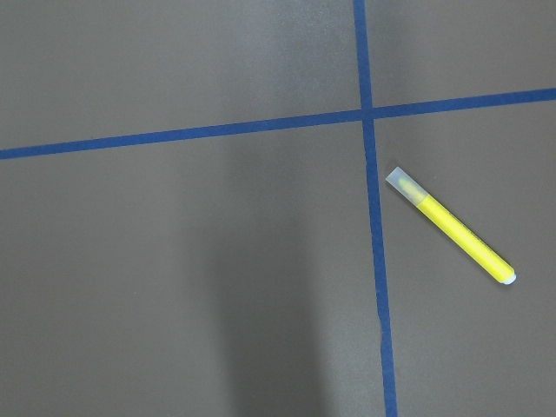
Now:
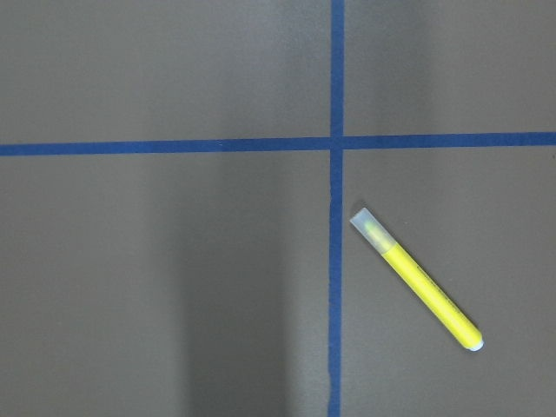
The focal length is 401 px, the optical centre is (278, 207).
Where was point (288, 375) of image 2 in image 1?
[342, 323]
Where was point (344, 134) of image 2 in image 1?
[373, 105]
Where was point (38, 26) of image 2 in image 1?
[102, 40]
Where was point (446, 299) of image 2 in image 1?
[479, 239]
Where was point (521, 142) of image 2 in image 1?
[530, 98]
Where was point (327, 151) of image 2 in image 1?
[360, 121]
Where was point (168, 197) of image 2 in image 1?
[223, 174]
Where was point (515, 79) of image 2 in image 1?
[518, 44]
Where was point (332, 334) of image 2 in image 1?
[378, 282]
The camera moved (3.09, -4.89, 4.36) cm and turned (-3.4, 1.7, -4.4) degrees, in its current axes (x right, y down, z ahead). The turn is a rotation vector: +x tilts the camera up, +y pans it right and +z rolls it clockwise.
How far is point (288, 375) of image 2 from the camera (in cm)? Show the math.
Match in image 1: (342, 323)
Lens distortion: small
With the camera's turn undone = (342, 323) rotated by (3.4, -1.7, 4.4) degrees = (321, 301)
Shift in y = 301 - 375 = -74 px
Pixels from centre = 301 - 207 = 94 px
Depth = (focal length * move down - pixels from centre * move ahead) / shift = (401 * (-4.89) - 94 * 4.36) / (-74) = (-1960.89 - 409.84) / (-74) = -2370.73 / (-74) = 32.0 cm
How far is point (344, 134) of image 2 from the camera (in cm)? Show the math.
Match in image 1: (373, 105)
Lens distortion: small
With the camera's turn undone = (373, 105) rotated by (3.4, -1.7, 4.4) degrees = (370, 87)
Shift in y = 87 - 134 = -47 px
Pixels from centre = 87 - 207 = -120 px
Depth = (focal length * move down - pixels from centre * move ahead) / shift = (401 * (-4.89) - (-120) * 4.36) / (-47) = (-1960.89 - (-523.2)) / (-47) = -1437.69 / (-47) = 30.6 cm
